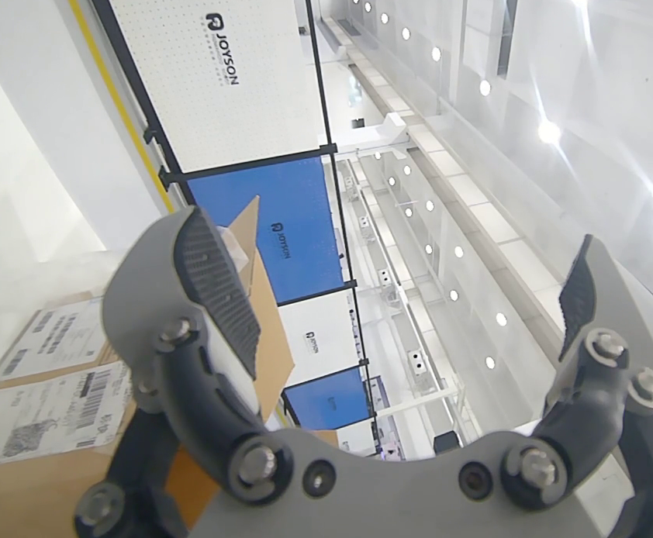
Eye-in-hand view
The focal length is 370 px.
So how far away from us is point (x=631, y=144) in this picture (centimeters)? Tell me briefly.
In camera coordinates, point (x=631, y=144) has a depth of 387.7 cm.
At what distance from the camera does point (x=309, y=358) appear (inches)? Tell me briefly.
Measured from the camera, point (x=309, y=358) is 173.4 in away.
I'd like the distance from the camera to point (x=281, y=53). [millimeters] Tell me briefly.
The distance from the camera to point (x=281, y=53) is 2146 mm.
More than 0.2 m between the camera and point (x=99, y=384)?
yes
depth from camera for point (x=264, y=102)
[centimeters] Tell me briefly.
The estimated depth of point (x=264, y=102) from the camera is 234.6 cm.
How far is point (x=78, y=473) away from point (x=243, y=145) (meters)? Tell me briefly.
A straight line from point (x=78, y=473) to point (x=243, y=145) would be 2.492 m long.
